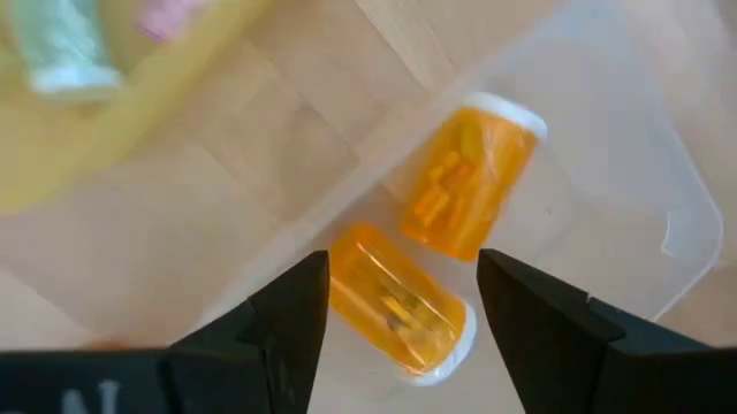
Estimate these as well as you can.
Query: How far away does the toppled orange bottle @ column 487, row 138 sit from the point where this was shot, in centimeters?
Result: 16.4cm
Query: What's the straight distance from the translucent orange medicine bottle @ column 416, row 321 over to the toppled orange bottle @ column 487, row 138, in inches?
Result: 3.5in
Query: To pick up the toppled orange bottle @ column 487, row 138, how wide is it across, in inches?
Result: 1.6in
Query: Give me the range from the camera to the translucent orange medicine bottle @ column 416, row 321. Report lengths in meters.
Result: 0.171m
